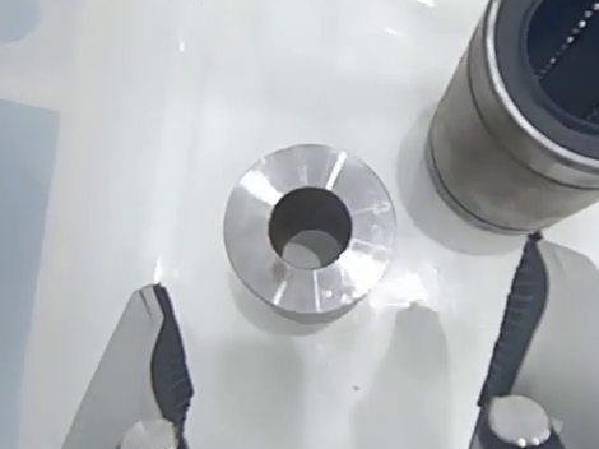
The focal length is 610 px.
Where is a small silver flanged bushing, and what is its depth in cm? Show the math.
Pixel: (311, 214)
Opposite edges: (240, 177), (377, 279)
Apparent size = √((377 - 240)² + (279 - 177)²) = 171 px
Real size ≈ 3.7 cm
Distance from the camera = focal length × real size / apparent size = 610 × 3.7 / 171 = 13.2 cm
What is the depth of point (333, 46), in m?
0.190
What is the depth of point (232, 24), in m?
0.189
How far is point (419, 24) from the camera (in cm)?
19.1
